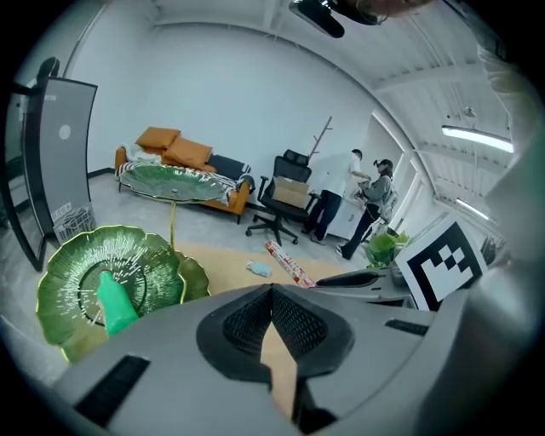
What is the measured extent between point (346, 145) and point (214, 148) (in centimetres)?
205.7

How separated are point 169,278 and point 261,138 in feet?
6.371

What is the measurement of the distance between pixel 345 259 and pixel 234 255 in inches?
74.64

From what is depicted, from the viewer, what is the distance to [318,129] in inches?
65.31

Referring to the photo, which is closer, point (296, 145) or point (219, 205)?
point (219, 205)

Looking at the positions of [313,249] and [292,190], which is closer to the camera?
[292,190]

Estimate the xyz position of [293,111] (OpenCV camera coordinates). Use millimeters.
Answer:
(303, -1546, 1512)

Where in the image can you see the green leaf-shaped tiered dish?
(144,255)

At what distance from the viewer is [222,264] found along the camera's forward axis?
390 mm

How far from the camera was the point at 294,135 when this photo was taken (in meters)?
1.674

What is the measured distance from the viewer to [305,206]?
1.442 m

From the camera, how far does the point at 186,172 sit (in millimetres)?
241

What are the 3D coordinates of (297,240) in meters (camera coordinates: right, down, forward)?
(0.329, 0.268, 1.631)

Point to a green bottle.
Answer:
[111, 298]

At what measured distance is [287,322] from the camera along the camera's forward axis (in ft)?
0.261

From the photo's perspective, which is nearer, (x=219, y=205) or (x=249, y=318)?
(x=249, y=318)

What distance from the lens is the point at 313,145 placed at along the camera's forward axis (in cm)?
175.9

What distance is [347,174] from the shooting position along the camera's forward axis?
58.57 inches

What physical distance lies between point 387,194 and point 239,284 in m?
2.006
